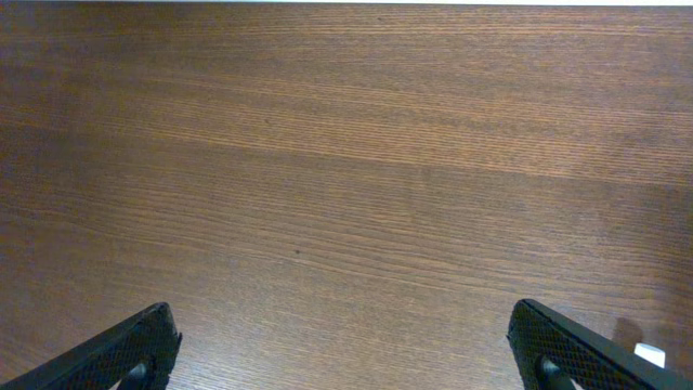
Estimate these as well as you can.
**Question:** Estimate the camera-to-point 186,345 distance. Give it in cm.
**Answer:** roughly 33.9 cm

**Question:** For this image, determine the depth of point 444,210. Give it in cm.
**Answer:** roughly 30.6 cm

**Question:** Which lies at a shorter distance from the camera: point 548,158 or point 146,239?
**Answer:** point 548,158

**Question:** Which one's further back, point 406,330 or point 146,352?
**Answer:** point 406,330

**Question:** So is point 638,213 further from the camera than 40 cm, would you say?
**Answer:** no

